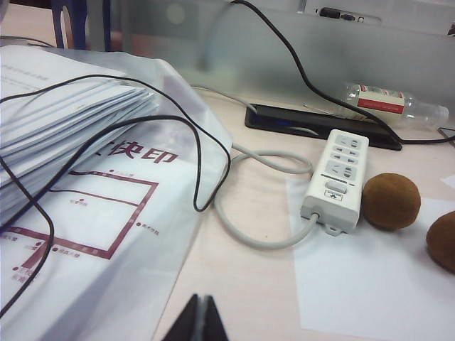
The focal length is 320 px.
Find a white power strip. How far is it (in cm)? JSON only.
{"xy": [334, 193], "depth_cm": 34.2}
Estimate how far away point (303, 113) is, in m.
0.604
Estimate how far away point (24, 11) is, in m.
0.929
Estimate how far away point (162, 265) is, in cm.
27.1
